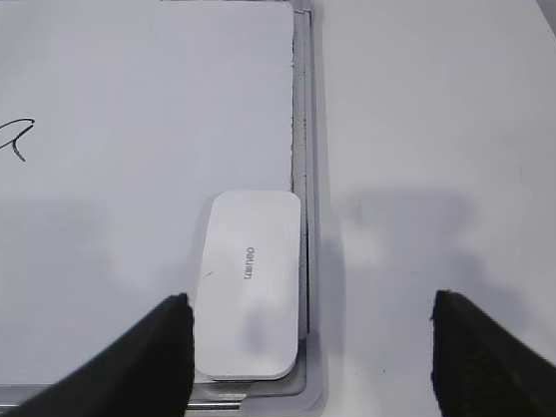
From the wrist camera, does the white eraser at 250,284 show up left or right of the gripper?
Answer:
left
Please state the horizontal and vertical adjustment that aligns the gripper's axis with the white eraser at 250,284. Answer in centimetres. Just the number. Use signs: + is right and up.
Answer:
(-3.5, -8.2)
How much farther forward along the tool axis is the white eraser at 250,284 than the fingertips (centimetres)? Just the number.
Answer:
15.2
